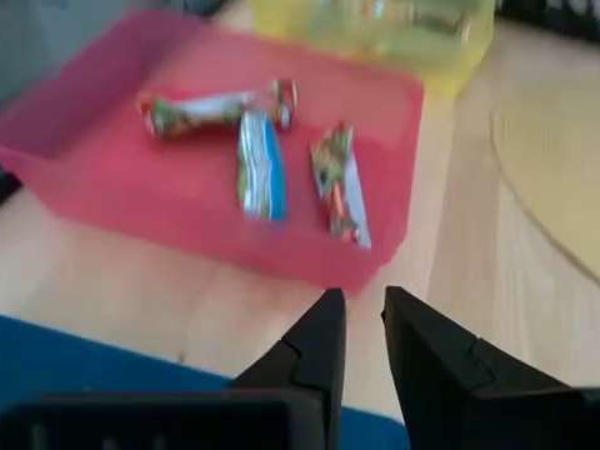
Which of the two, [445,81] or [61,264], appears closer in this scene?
[61,264]

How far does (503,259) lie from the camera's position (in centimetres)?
30.0

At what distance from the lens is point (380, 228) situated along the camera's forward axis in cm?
30.8

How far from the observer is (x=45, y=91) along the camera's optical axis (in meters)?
0.282

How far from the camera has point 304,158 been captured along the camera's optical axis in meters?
0.357

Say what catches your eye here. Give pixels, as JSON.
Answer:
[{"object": "red bin", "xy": [171, 188]}]

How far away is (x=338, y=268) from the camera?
0.244 meters

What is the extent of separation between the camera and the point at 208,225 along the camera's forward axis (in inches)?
9.52

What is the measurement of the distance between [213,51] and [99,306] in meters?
0.230

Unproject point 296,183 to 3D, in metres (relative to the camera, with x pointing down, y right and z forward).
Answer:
(-0.035, -0.002, 0.337)

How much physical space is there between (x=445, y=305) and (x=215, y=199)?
18.3 centimetres

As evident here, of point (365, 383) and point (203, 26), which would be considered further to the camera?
point (203, 26)

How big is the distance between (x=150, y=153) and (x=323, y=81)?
0.505 feet

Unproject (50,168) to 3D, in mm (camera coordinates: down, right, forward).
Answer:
(-32, -142, 238)

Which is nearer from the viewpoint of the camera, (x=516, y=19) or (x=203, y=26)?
(x=203, y=26)

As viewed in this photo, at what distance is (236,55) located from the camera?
351 mm

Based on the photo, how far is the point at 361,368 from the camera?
0.791 feet

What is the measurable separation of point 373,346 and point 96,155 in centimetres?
24.7
